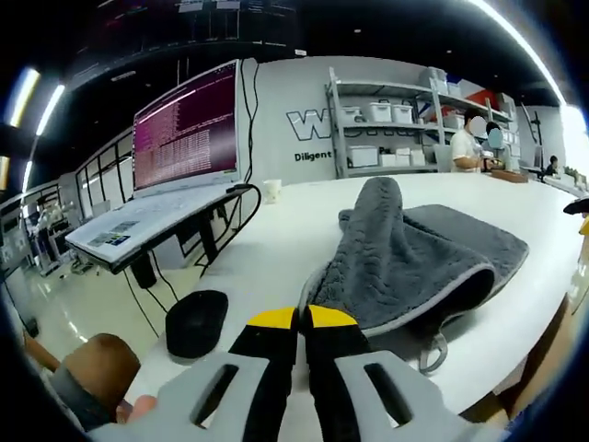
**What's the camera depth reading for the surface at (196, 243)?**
2.16 metres

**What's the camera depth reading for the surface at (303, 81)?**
2.38 metres

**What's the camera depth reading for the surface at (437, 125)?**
1.93 metres

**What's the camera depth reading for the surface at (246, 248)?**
0.38 metres

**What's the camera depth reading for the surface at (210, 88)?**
0.28 metres

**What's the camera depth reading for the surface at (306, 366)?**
0.13 metres

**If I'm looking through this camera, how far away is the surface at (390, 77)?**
2.28 metres

